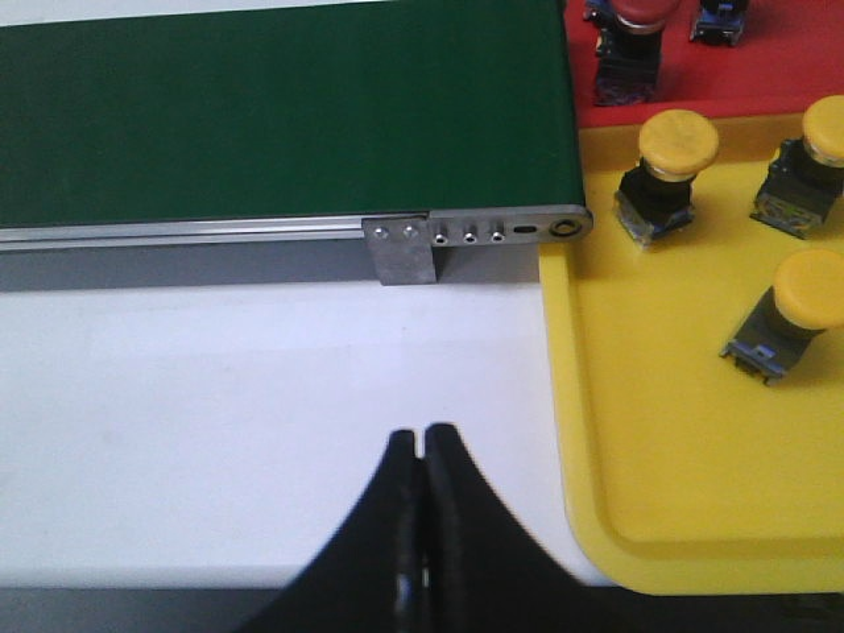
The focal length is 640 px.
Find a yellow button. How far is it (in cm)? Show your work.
Pixel: (810, 276)
Edge pixels: (809, 249), (809, 329)
Apparent size = 329 - 249 = 80 px
Actual size ~ 3.5 cm
Distance from the camera = focal length * actual size / apparent size = 640 * 3.5 / 80 = 28.0 cm
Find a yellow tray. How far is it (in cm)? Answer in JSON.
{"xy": [704, 471], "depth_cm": 31.7}
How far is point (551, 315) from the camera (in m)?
0.337
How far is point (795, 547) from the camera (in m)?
0.286
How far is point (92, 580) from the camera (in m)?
0.325
